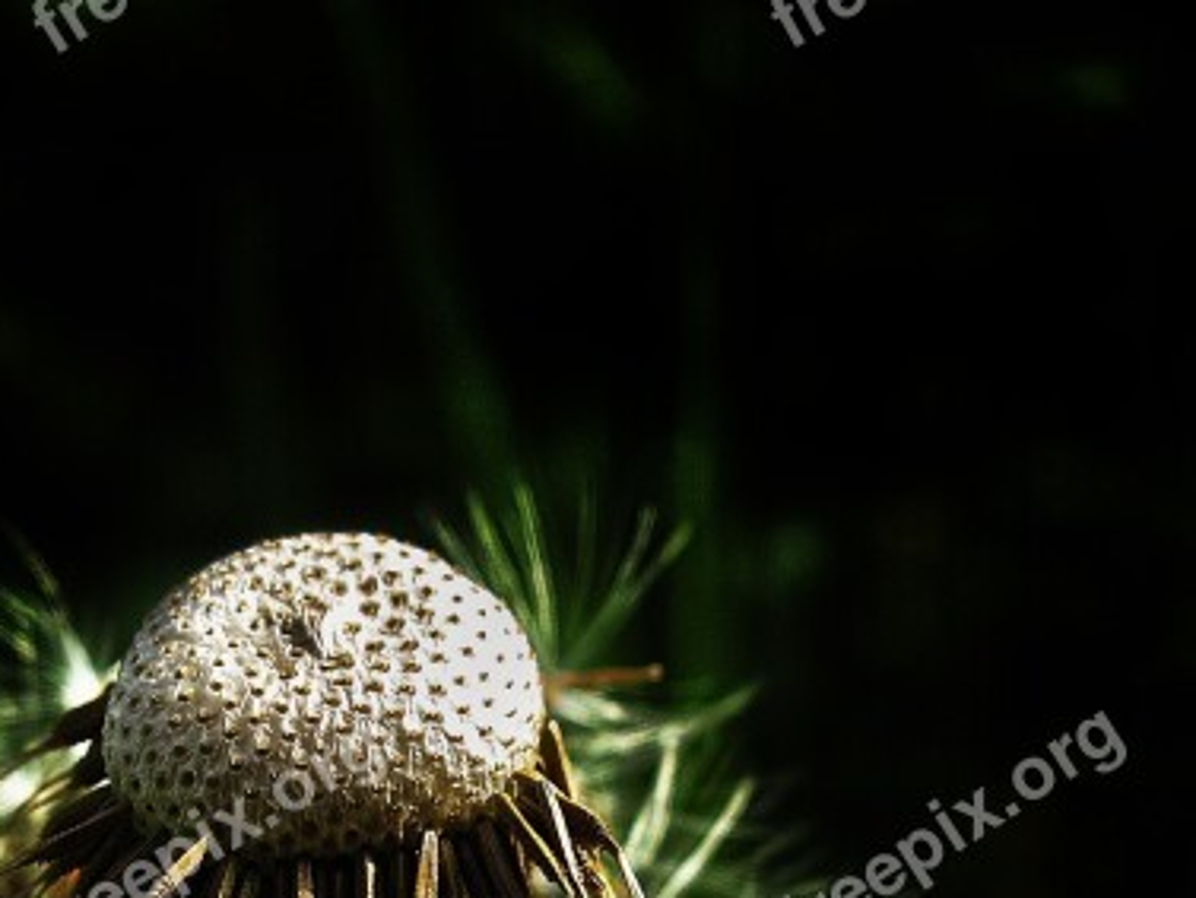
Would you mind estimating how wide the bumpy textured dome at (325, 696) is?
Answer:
About 1.2 cm across.
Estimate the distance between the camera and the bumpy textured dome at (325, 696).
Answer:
Roughly 10.2 cm.
